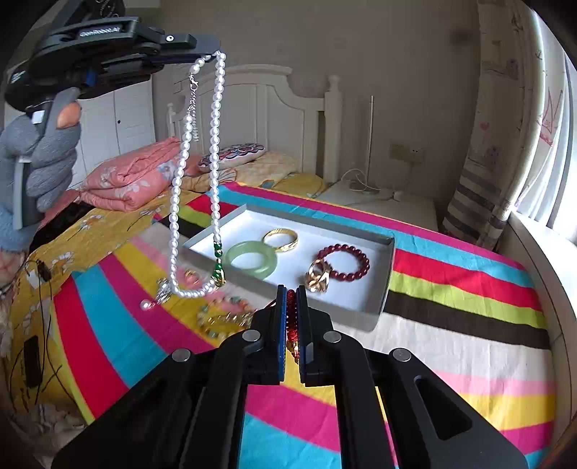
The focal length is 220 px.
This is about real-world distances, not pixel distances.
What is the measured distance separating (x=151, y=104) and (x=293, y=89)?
1.652m

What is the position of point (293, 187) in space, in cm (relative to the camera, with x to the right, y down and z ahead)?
(1.4, -23.8, 102.1)

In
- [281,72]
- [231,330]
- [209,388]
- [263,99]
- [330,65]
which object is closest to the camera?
[209,388]

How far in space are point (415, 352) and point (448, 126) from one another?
40.27 inches

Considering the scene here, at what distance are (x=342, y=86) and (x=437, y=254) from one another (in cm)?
97.0

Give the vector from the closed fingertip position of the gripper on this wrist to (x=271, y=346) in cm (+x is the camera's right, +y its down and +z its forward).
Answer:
(-0.8, 0.1, -5.8)

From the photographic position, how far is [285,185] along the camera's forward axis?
3.414ft

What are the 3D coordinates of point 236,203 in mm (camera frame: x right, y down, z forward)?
(-127, -84, 516)

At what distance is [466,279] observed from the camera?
277 millimetres

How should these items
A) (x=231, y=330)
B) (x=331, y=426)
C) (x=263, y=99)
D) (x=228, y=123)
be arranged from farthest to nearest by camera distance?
(x=228, y=123)
(x=263, y=99)
(x=231, y=330)
(x=331, y=426)

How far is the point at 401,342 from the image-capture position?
20.4cm

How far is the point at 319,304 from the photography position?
227 mm

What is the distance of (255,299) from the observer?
0.267 m

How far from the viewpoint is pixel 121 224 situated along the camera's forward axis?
0.807 meters

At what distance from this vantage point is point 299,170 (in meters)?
1.208

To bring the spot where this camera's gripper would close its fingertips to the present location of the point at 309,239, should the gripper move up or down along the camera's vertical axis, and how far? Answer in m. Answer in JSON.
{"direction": "up", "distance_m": 0.034}

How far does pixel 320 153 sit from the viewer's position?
3.674 feet

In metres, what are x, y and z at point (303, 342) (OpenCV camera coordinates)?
(0.005, 0.036, 0.072)

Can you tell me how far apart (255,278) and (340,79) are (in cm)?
109.1

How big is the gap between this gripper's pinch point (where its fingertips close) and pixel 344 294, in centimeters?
16.0

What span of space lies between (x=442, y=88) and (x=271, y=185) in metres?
0.961

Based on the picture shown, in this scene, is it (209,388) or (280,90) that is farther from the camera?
(280,90)

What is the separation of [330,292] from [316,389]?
12.8 centimetres

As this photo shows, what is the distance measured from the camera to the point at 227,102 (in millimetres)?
1225

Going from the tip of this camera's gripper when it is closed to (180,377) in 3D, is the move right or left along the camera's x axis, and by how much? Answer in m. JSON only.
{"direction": "left", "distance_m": 0.034}

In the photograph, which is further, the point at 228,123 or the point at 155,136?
the point at 155,136

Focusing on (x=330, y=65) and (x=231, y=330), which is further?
(x=330, y=65)
